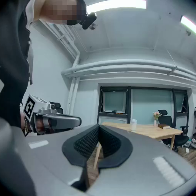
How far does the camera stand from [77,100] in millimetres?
1869

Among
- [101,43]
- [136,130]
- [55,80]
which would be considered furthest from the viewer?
[101,43]

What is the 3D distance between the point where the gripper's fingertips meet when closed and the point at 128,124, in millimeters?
1461

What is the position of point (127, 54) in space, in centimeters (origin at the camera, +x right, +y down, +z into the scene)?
(97.3, -142.1, 149.8)

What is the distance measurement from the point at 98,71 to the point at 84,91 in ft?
2.55

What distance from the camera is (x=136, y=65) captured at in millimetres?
1108

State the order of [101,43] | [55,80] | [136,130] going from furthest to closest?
[101,43] → [55,80] → [136,130]

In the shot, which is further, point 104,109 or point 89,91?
point 104,109

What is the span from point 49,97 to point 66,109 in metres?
0.75

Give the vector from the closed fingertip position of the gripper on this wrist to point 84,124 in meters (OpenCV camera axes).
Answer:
(-0.411, 0.726, 1.496)

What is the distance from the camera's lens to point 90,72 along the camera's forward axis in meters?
1.52

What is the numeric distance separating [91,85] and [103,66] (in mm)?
723

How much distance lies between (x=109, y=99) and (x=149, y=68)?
1530 millimetres

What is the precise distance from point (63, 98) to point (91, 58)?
178.1cm

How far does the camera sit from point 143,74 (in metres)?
1.28

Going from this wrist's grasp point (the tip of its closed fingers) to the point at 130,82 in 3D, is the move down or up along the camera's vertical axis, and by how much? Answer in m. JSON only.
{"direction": "up", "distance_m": 0.469}

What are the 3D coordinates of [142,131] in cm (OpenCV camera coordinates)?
(72.2, 54.6, 72.2)

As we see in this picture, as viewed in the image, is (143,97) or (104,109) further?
(104,109)

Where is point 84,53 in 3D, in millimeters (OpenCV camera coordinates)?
(-554, -1781, 1931)

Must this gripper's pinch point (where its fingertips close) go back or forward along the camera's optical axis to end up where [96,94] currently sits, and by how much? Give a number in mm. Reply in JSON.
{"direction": "forward", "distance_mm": 1564}

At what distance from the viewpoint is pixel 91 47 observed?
6.019 feet

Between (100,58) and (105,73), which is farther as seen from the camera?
(100,58)

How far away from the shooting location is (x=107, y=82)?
1641 millimetres

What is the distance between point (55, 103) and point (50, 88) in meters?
0.45

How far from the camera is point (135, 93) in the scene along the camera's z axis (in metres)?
1.65

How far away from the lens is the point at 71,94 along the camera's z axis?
1.69 meters

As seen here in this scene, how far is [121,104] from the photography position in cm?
188.9
